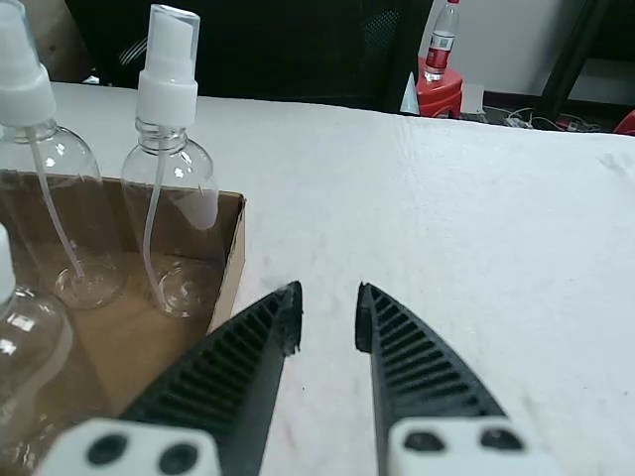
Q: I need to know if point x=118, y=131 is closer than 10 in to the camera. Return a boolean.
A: false
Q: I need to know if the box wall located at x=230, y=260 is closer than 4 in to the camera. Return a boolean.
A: false
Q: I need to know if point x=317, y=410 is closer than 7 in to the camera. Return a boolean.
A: false
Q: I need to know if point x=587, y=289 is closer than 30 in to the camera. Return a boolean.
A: true
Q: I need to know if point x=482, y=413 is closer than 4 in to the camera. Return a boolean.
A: true
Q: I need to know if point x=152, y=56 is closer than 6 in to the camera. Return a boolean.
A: false
